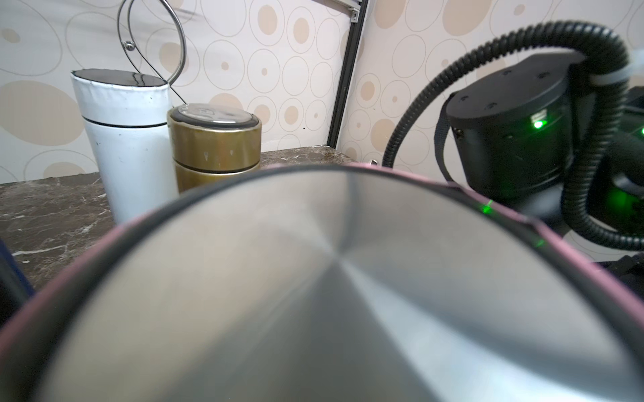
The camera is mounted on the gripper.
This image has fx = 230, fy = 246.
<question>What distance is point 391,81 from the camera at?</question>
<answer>Estimated at 72.0 centimeters.</answer>
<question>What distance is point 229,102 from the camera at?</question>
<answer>Estimated at 61.2 centimeters.</answer>
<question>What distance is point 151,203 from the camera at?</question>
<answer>Estimated at 21.5 centimeters.</answer>
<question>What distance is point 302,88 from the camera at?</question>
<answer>Estimated at 74.2 centimeters.</answer>
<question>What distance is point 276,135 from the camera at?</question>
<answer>Estimated at 76.2 centimeters.</answer>
